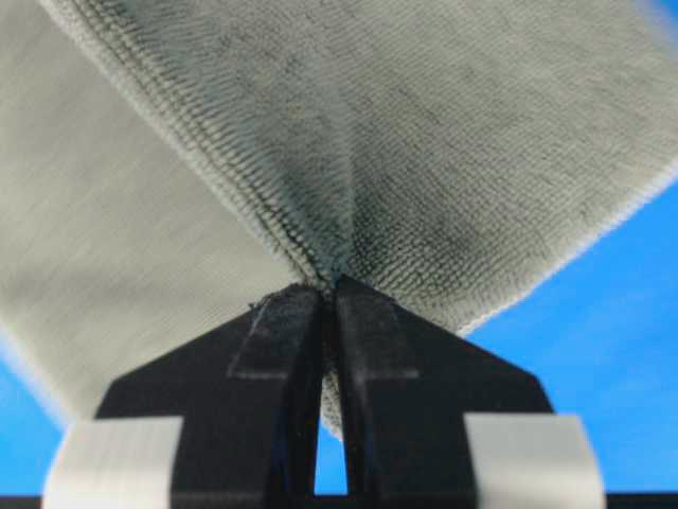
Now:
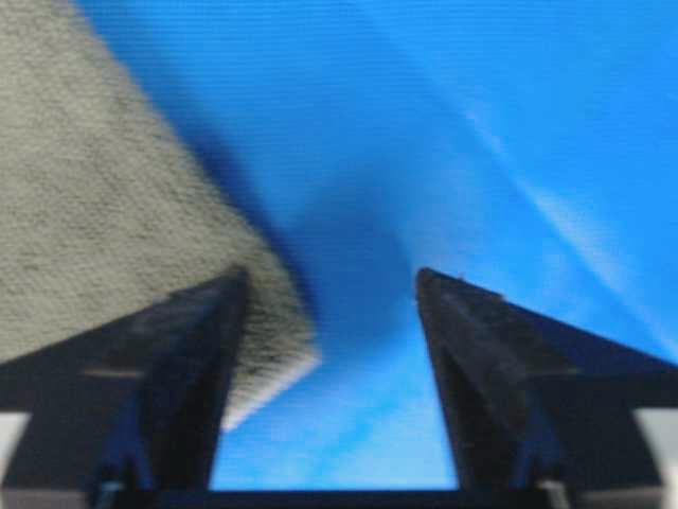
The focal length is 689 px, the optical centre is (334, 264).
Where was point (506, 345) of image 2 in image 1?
on the gripper
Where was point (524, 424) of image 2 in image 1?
on the gripper
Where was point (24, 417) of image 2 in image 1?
on the gripper
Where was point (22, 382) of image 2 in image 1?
on the gripper
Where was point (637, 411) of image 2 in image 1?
on the gripper
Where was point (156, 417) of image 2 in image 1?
on the gripper
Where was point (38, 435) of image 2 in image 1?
on the gripper
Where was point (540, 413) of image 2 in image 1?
on the gripper
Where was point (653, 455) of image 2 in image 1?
on the gripper
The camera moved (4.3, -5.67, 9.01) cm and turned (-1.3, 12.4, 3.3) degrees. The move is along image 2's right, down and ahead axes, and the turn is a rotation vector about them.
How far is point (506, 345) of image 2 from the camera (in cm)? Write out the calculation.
Match in image 1: it moves with the camera, so can't triangulate
Estimated depth: about 10.2 cm
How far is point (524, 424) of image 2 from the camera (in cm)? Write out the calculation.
Match in image 1: it moves with the camera, so can't triangulate
Estimated depth: about 8.8 cm
